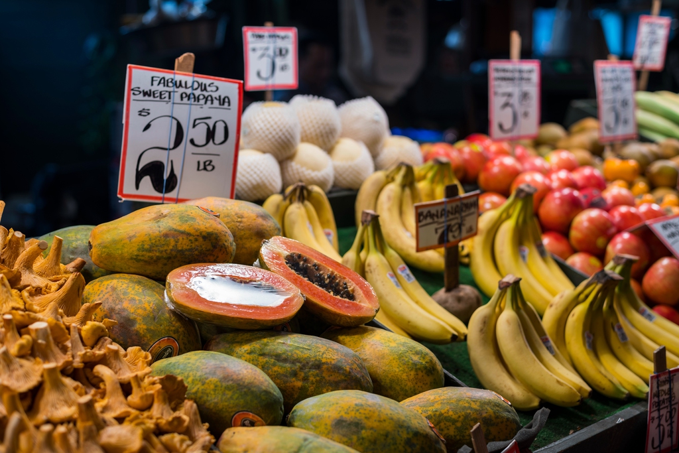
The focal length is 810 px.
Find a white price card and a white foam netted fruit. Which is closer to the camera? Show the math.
White price card: at (178, 135), depth ≈ 150.9 cm
White foam netted fruit: at (365, 122), depth ≈ 199.5 cm
Comparison: 150.9 < 199.5
Answer: white price card
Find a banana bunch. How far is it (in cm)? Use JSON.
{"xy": [520, 353], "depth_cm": 137.8}
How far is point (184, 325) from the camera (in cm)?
113.7
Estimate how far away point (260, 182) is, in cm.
172.9
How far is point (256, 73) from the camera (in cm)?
187.2
